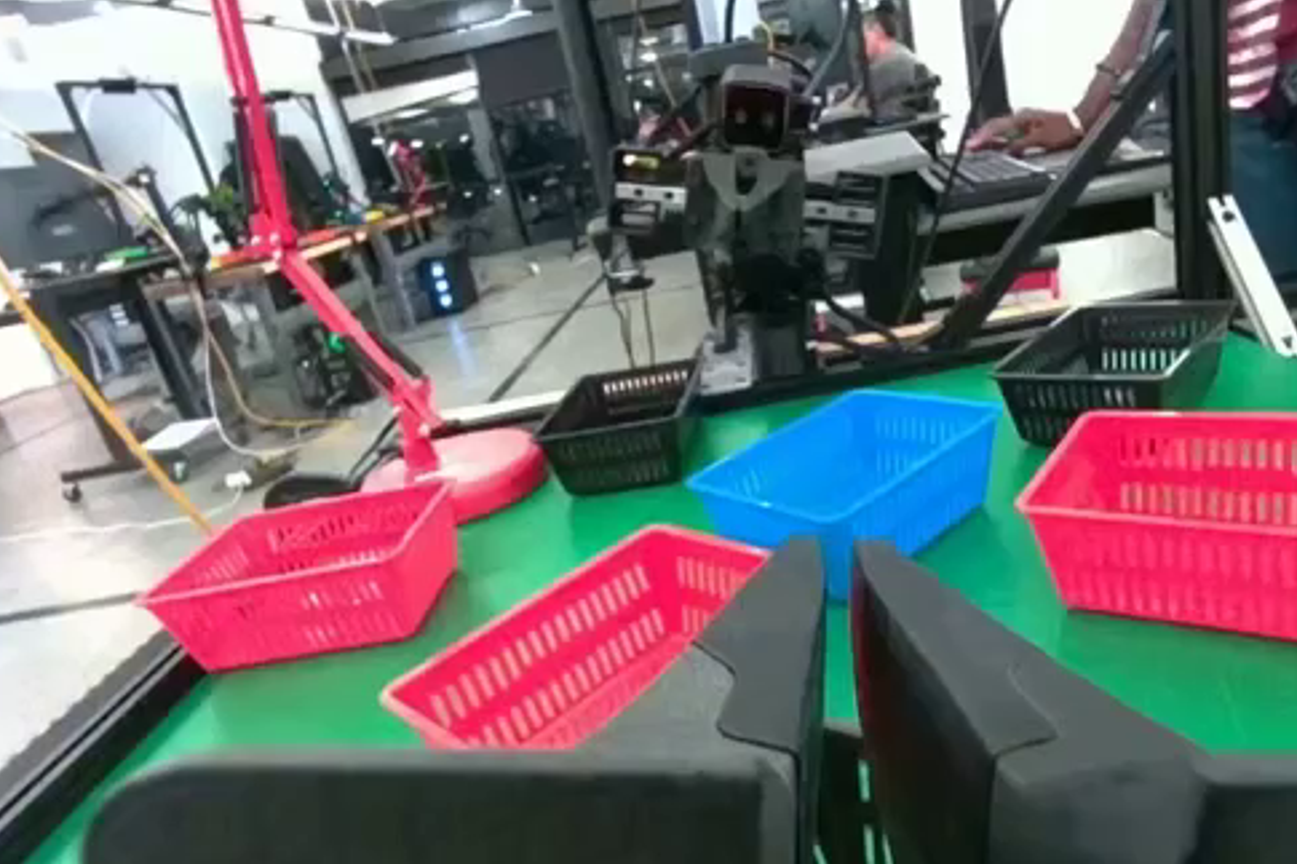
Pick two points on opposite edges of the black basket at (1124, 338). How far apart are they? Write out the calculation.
Real span ~ 14.2 cm
Opposite edges: (1003, 393), (1222, 333)
Span in pixels = sqrt((1222 - 1003)**2 + (393 - 333)**2) = 227 px
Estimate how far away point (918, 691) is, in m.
0.074
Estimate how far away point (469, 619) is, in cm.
49.4
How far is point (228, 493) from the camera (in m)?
3.462
